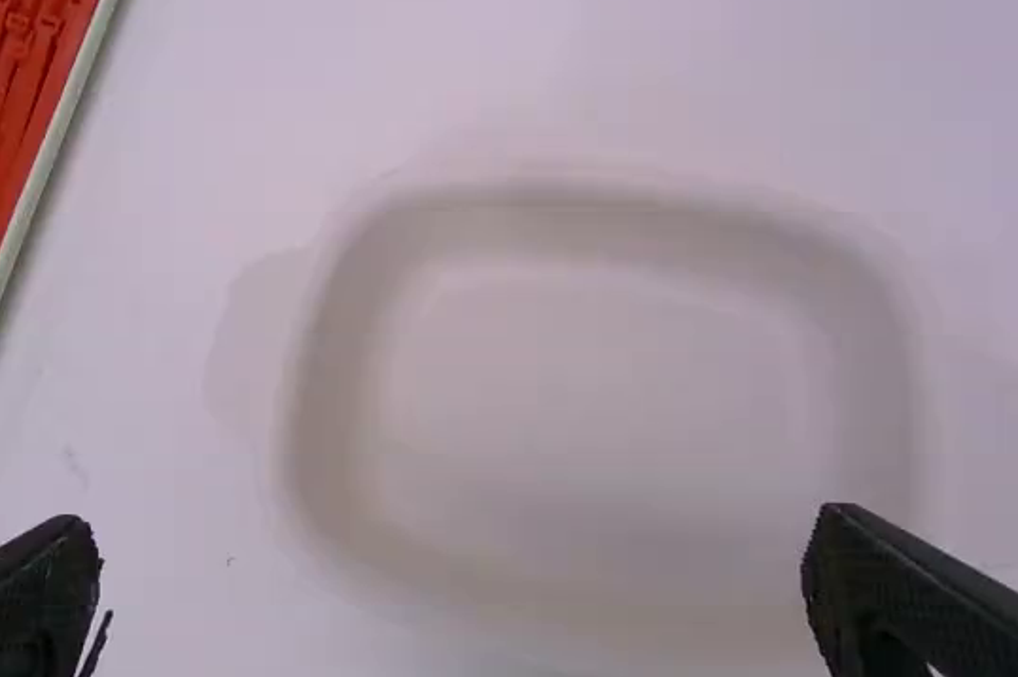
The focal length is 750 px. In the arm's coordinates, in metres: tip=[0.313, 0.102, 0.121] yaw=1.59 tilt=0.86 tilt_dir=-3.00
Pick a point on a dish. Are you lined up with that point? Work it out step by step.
Dish: at (598, 207)
Spot straight below the gripper: (525, 575)
Error right in the image ≈ 0.031 m
Error up in the image ≈ 0.116 m
Image right, in the arm's axes = (cos(yaw), sin(yaw)) = (cos(1.59), sin(1.59)) = (-0.019, 1.000)
Image up, in the arm's axes = (-sin(yaw), cos(yaw)) = (-1.000, -0.019)
Move = error right × image right + error up × image up = 0.031 × (-0.019, 1.000) + 0.116 × (-1.000, -0.019) = (-0.117, 0.029) m
Target = tip + move = (0.313, 0.102) + (-0.117, 0.029) = (0.196, 0.131) m
Distance to move = √((-0.117)² + 0.029²) = 0.121 m
Lined up (within 0.02 m)? 0.121 ≥ 0.02, so no
